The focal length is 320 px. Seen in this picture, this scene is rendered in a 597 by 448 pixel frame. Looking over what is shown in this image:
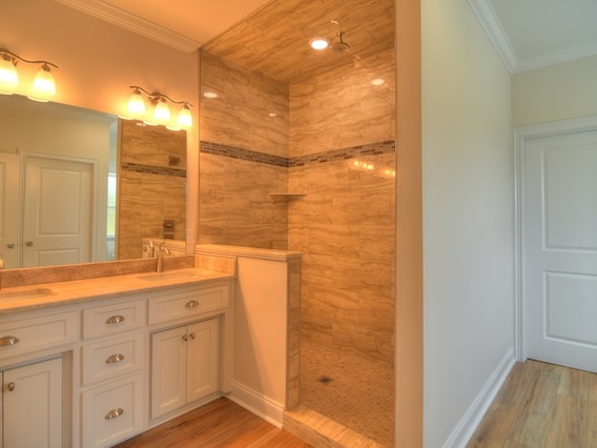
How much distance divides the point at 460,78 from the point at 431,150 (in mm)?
742

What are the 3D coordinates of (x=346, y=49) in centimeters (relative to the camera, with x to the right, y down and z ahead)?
(40, -144, 264)

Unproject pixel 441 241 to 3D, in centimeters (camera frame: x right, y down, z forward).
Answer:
(72, 9, 158)

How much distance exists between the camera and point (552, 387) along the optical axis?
8.11 feet

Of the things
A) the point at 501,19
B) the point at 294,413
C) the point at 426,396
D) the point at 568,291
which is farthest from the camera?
the point at 568,291

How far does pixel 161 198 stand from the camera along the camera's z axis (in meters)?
2.63

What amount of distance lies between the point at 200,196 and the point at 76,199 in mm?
875

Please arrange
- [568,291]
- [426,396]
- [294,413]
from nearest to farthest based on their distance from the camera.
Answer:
[426,396], [294,413], [568,291]

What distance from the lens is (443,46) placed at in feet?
5.36

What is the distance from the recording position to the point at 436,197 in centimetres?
153

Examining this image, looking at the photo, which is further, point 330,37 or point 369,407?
point 330,37

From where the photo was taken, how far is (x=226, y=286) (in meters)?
2.32

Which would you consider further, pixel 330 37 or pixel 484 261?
pixel 330 37

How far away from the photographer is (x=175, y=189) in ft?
8.79

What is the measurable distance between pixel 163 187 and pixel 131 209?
0.98 ft

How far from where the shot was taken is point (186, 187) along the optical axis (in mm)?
2725

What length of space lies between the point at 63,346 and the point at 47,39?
1884 millimetres

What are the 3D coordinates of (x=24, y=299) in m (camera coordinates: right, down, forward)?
(-1.49, 0.41, 1.80)

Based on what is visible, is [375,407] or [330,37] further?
[330,37]

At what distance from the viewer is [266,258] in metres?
2.10

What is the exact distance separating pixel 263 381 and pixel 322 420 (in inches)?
17.6

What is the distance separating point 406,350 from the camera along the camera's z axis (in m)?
1.43

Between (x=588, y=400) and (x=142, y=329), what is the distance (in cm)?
314
